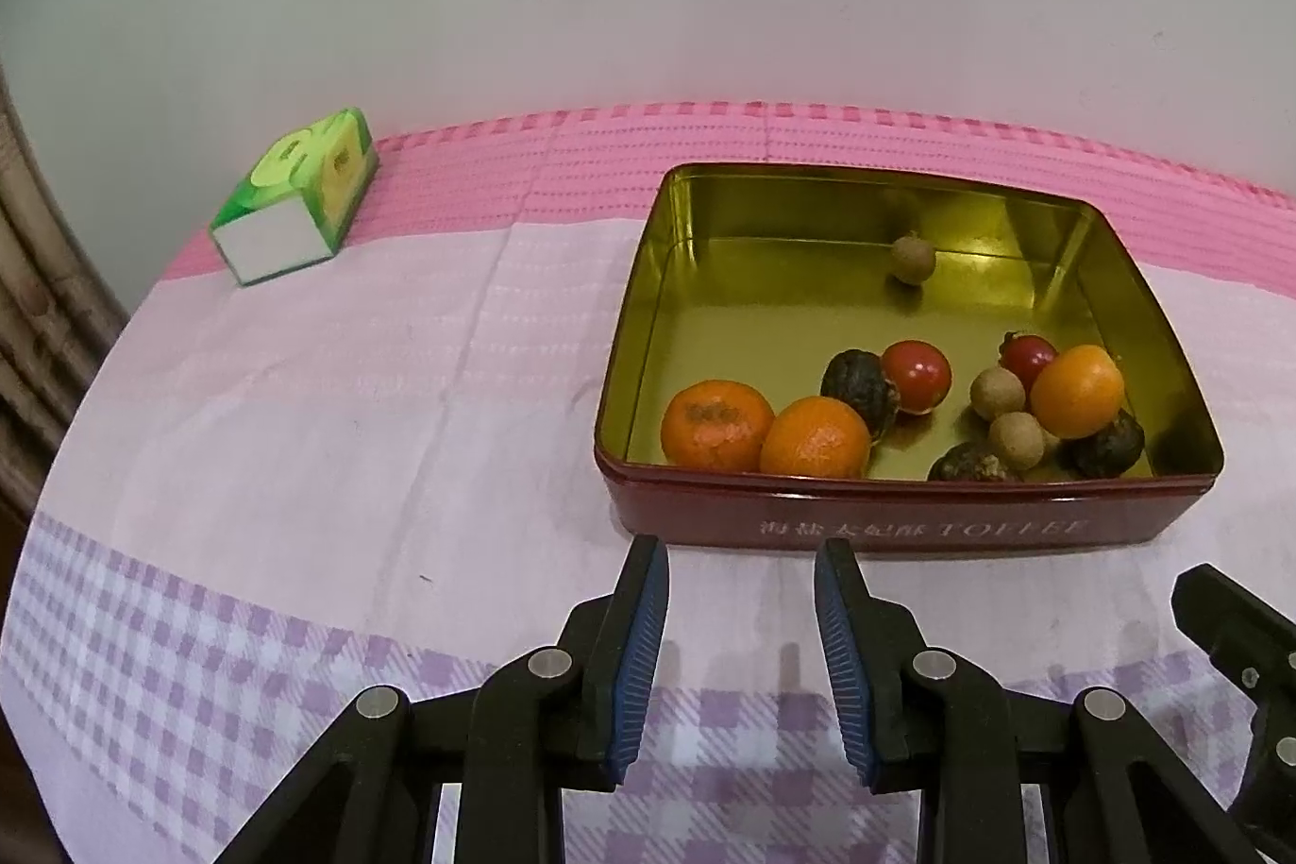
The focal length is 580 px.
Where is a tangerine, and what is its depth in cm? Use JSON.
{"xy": [816, 437], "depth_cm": 17.5}
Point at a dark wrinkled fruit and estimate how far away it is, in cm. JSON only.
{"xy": [857, 381], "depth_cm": 20.3}
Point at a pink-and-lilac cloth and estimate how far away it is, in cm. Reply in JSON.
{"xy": [317, 484], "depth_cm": 21.9}
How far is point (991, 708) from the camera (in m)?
0.065
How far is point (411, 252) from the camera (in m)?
0.317
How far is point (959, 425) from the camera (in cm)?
23.6
